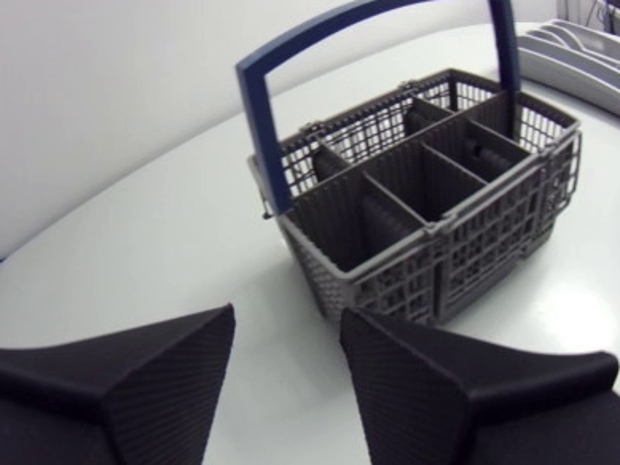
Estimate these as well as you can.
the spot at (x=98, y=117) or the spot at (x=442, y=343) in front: the spot at (x=442, y=343)
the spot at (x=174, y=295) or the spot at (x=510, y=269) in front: the spot at (x=510, y=269)
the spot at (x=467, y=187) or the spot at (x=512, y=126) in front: the spot at (x=467, y=187)
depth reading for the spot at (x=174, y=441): 0.06 meters
